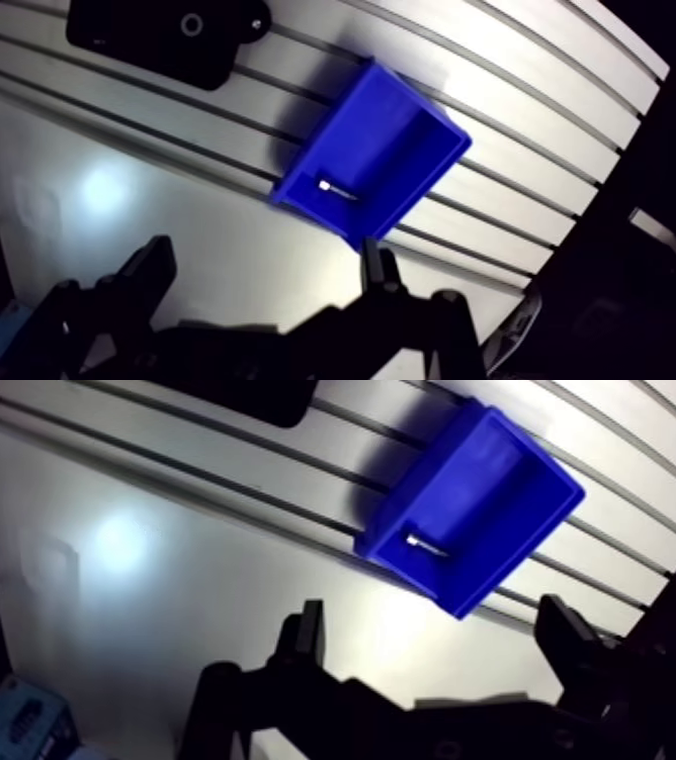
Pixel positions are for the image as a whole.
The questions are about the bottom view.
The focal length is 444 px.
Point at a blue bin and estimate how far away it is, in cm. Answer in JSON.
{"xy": [401, 507], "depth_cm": 32.8}
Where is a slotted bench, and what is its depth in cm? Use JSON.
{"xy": [191, 567], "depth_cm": 43.2}
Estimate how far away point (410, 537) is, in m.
0.399
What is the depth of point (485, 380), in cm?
33.0
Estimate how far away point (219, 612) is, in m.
0.460
